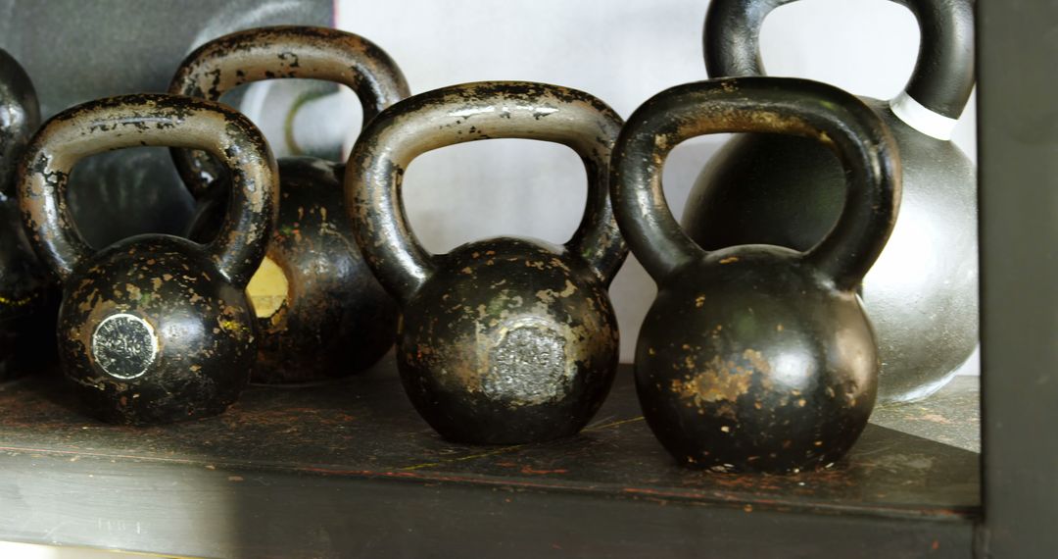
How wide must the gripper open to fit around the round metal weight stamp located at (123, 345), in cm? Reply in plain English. The width across the round metal weight stamp located at (123, 345) works out to 4.3 centimeters.
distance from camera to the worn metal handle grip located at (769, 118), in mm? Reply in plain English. The z-distance from the camera to the worn metal handle grip located at (769, 118) is 961 millimeters.
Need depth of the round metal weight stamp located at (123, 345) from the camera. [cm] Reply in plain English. The estimated depth of the round metal weight stamp located at (123, 345) from the camera is 108.2 centimeters.
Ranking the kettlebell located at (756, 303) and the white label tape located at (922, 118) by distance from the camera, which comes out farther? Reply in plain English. Of the pair the kettlebell located at (756, 303) and the white label tape located at (922, 118), the one farther out is the white label tape.
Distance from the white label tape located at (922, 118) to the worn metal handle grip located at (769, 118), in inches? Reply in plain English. The estimated distance from the white label tape located at (922, 118) to the worn metal handle grip located at (769, 118) is 7.0 inches.
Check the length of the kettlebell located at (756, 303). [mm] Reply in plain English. Measured end to end, the kettlebell located at (756, 303) is approximately 227 millimeters.
